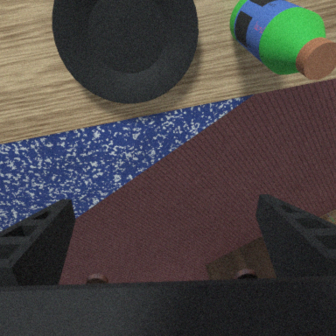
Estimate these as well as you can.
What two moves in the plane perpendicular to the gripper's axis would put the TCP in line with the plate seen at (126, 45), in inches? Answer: 1.5 left, 1.8 up
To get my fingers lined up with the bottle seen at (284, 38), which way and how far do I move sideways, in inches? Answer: 4.2 right
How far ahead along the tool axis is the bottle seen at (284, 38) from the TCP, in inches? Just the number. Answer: 6.2
